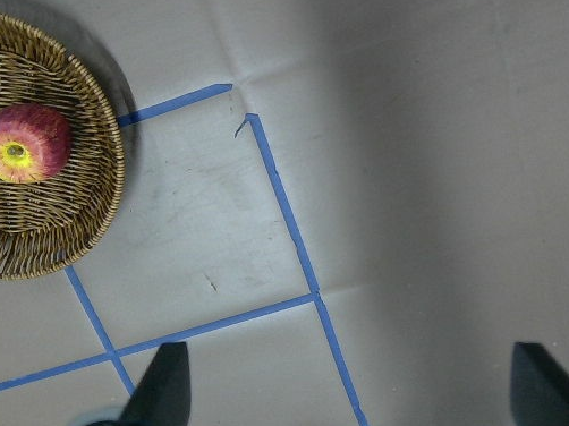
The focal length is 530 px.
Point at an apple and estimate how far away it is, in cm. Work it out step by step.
Location: (26, 139)
Edge pixels: (26, 103), (26, 182)
Apparent size = 182 − 103 = 79 px
Actual size ≈ 6.7 cm
Distance from the camera = focal length × actual size ÷ apparent size = 530 × 6.7 ÷ 79 = 44.9 cm
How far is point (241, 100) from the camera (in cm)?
49.7
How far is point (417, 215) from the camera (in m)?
0.536
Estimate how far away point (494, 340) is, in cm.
58.5
